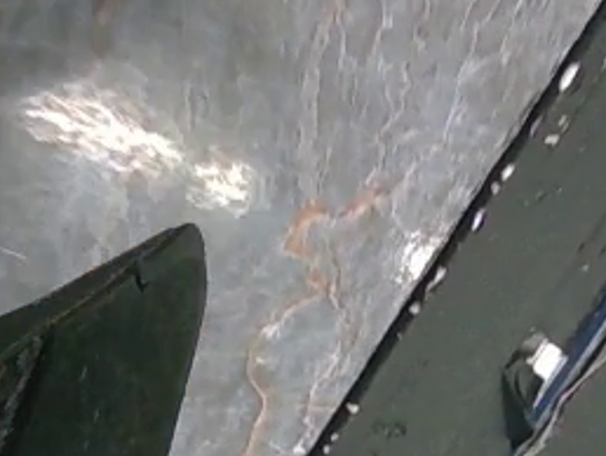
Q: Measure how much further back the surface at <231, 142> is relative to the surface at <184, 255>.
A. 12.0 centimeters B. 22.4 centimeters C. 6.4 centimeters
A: C
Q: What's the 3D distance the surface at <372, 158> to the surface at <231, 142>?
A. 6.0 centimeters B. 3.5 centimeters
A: B
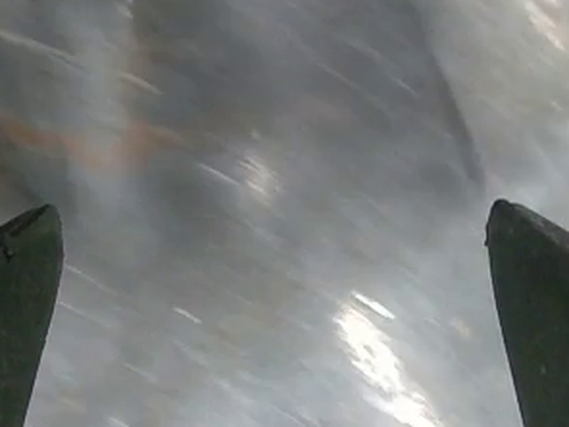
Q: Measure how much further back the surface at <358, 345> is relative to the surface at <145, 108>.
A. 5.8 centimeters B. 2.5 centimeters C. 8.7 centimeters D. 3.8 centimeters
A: D
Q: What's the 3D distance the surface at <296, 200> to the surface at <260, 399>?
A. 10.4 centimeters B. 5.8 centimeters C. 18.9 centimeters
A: B
